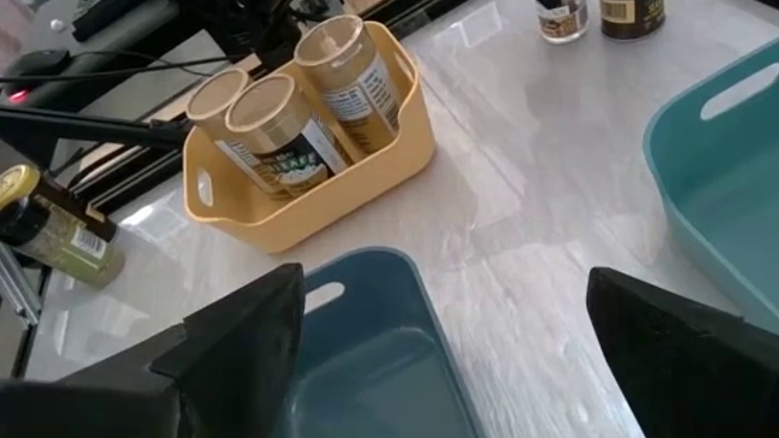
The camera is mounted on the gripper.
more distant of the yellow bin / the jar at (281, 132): The yellow bin.
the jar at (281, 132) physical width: 0.054 m.
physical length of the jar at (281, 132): 0.088 m.
